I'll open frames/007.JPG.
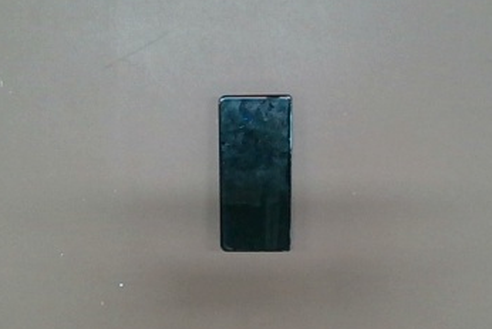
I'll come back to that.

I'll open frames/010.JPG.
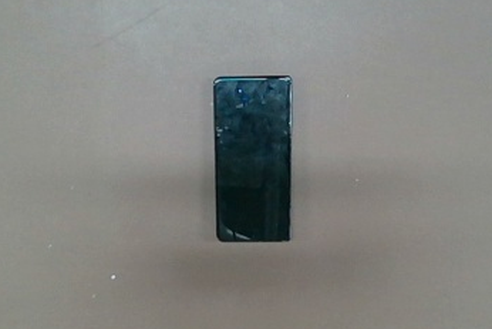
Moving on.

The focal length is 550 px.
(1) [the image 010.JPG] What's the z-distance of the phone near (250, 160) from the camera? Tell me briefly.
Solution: Around 0.52 m.
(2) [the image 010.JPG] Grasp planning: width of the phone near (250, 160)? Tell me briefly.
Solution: I'd estimate 0.07 m.
